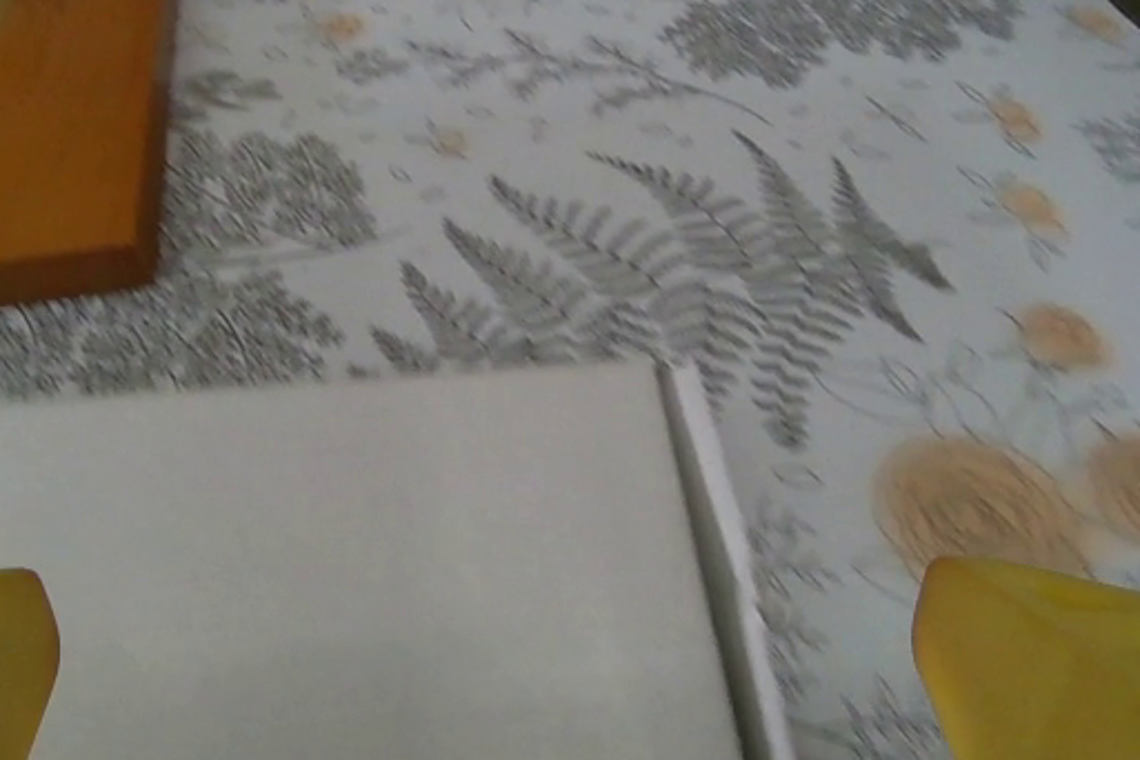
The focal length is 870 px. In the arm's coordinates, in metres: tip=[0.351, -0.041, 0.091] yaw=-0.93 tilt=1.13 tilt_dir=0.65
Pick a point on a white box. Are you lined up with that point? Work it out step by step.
White box: at (412, 596)
Spot straight below the gripper: (491, 716)
Gap right in the image: about -0.013 m
Gap up in the image: about 0.018 m
Image right, in the arm's axes = (cos(yaw), sin(yaw)) = (cos(-0.93), sin(-0.93)) = (0.598, -0.802)
Image up, in the arm's axes = (-sin(yaw), cos(yaw)) = (0.802, 0.598)
Move = gap right * image right + gap up * image up = -0.013 * (0.598, -0.802) + 0.018 * (0.802, 0.598) = (0.007, 0.021) m
Target = tip + move = (0.351, -0.041) + (0.007, 0.021) = (0.358, -0.020) m
Distance to move = sqrt(0.007^2 + 0.021^2) = 0.022 m
Lined up (within 0.02 m)? 0.022 >= 0.02, so no
